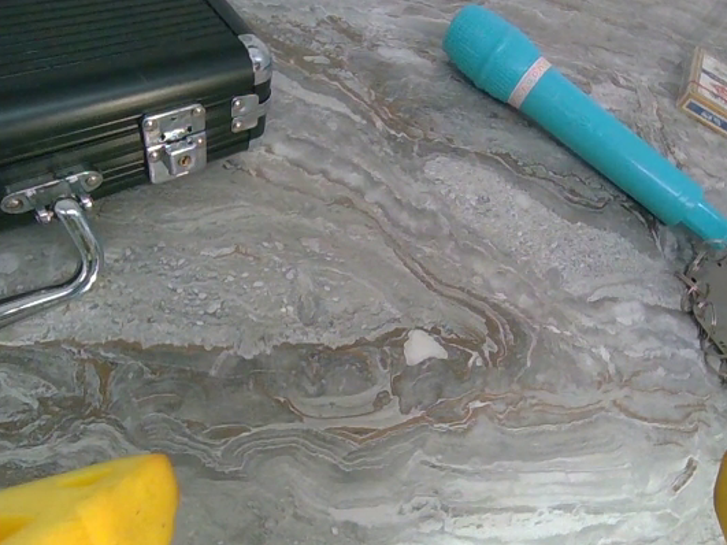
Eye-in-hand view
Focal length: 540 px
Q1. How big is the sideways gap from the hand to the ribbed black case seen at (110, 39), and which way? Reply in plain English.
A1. Should be 0.13 m left.

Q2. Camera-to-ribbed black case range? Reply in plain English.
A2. Close to 0.21 m.

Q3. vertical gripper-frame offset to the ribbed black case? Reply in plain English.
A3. 0.07 m up relative to the gripper axis.

